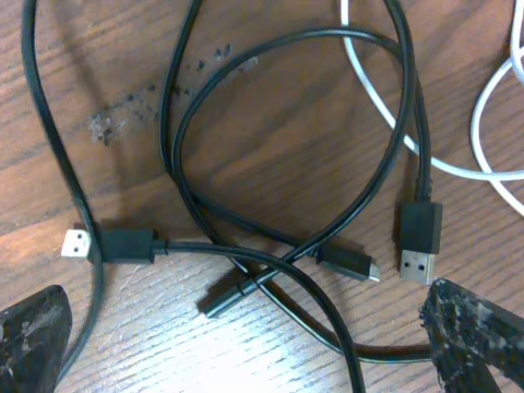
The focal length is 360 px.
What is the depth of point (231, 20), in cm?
16.1
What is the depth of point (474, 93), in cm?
15.4
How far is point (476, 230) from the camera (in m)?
0.151
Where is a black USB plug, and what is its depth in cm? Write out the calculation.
Pixel: (420, 213)
Opposite edges: (417, 279), (421, 202)
Apparent size = sqrt((421 - 417)^2 + (279 - 202)^2) = 77 px
Actual size: about 3.1 cm
Distance from the camera = focal length * actual size / apparent size = 360 * 3.1 / 77 = 14.5 cm
